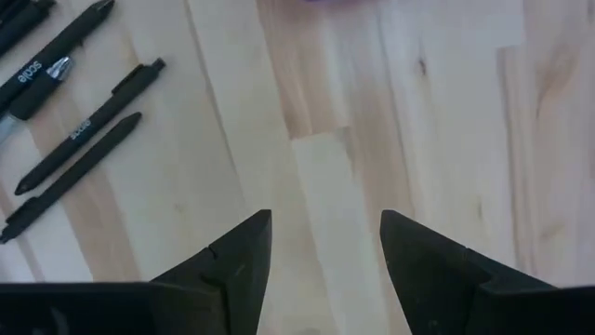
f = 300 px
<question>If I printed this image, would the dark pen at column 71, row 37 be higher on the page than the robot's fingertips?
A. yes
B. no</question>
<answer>A.</answer>
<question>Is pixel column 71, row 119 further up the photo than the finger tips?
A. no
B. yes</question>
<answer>B.</answer>
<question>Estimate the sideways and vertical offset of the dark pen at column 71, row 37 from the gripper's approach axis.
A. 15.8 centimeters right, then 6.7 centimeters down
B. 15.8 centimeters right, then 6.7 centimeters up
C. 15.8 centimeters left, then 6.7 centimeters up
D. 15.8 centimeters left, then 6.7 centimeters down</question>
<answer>C.</answer>
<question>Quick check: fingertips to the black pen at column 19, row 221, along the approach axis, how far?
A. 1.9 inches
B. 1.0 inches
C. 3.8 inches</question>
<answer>C.</answer>
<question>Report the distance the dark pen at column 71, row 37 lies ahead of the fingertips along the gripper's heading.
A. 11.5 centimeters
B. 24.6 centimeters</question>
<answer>A.</answer>
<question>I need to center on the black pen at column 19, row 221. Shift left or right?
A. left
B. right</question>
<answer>A.</answer>
